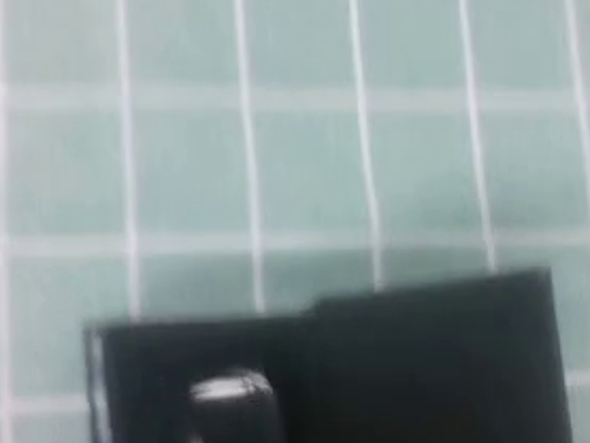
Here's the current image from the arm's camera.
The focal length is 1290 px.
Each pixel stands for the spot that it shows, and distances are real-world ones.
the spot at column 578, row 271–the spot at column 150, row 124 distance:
0.159 metres
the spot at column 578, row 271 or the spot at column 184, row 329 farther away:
The spot at column 578, row 271
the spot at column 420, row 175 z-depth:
0.451 metres
